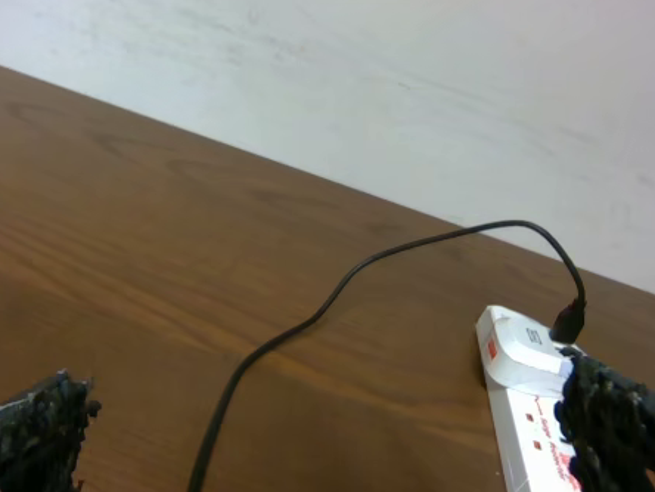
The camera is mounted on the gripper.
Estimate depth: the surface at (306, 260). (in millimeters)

about 442 millimeters

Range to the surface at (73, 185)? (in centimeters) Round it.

about 44 centimeters

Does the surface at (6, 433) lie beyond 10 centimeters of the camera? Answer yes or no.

no

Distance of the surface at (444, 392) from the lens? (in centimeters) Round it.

about 35 centimeters

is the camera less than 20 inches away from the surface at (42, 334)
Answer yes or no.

yes

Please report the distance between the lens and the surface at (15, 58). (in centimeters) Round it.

about 62 centimeters

